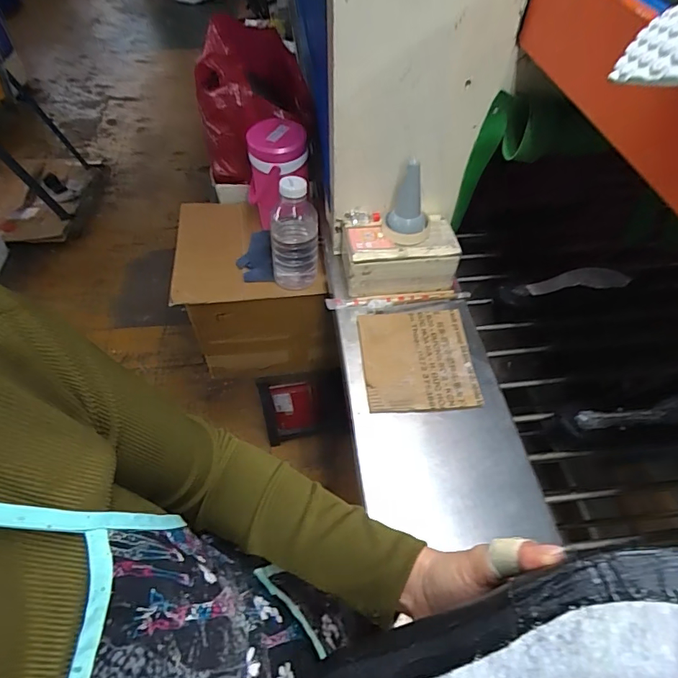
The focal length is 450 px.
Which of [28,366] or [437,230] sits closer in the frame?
[28,366]

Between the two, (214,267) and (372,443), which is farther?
(214,267)

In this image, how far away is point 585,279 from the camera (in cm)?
84.4

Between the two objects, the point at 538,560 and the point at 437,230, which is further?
the point at 437,230

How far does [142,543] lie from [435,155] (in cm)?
74.0

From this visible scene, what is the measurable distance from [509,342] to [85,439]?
78.5cm

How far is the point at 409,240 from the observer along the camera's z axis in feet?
2.599

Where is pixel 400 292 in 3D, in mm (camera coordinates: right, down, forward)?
(114, -86, 833)

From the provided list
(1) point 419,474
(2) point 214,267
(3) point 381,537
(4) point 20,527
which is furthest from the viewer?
(2) point 214,267

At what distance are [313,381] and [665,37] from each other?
1.090 m

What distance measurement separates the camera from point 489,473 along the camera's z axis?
2.019 ft

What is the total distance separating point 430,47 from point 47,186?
8.010 ft

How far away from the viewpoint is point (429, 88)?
2.201ft

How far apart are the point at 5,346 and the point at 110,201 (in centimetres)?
270.2

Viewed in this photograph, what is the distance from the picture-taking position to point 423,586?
11.85 inches

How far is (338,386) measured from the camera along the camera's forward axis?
132.3cm

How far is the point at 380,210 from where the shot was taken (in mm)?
829

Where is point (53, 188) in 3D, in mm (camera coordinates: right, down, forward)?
(-1512, -799, 2390)

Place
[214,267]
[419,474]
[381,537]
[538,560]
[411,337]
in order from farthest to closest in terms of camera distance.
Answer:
[214,267]
[411,337]
[419,474]
[381,537]
[538,560]

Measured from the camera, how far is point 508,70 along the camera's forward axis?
26.21 inches

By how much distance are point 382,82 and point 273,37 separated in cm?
46.0

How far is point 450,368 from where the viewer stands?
729 millimetres

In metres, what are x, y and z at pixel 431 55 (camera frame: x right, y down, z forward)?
(0.127, -0.390, 0.622)
